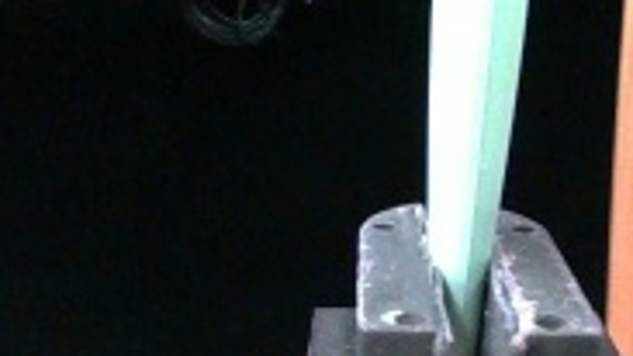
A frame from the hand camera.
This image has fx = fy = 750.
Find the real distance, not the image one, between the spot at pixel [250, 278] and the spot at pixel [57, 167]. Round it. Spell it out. Thirty-two centimetres
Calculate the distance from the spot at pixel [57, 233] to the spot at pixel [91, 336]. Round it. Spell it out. Eighteen centimetres
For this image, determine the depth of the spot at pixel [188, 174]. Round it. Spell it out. One hundred nine centimetres
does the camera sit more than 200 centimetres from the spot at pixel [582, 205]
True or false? False
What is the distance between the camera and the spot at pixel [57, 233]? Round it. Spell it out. One hundred nine centimetres
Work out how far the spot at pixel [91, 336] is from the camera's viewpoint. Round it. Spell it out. One hundred sixteen centimetres
